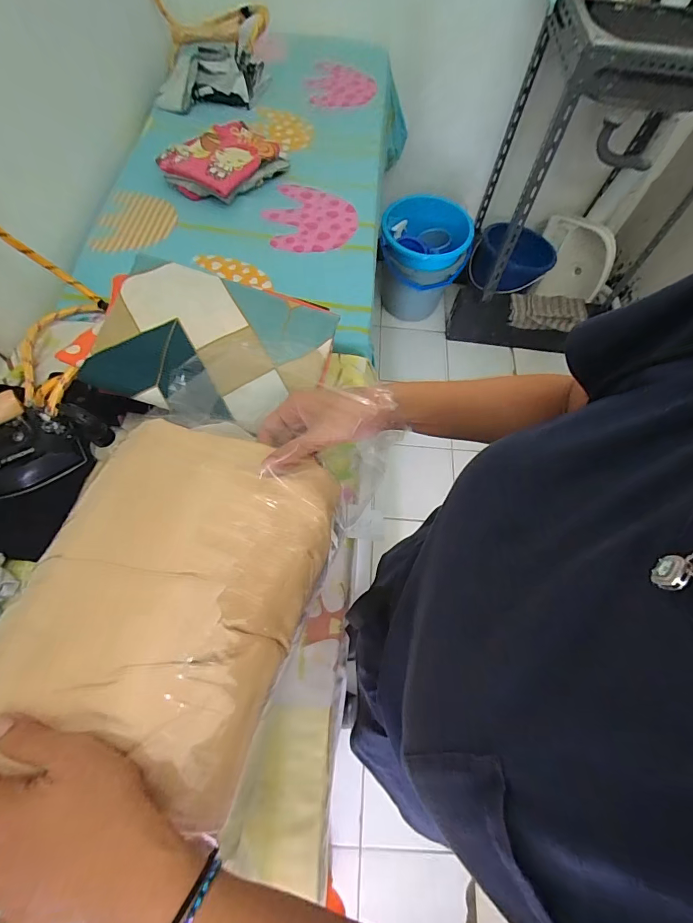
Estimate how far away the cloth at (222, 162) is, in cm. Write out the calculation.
Edges: (176, 190), (274, 141)
True size ~ 25.5 cm
Apparent size = sqrt((274 - 176)**2 + (190 - 141)**2) = 110 px
Focal length ~ 400 px
Depth = focal length * true size / apparent size = 400 * 25.5 / 110 = 92.7 cm
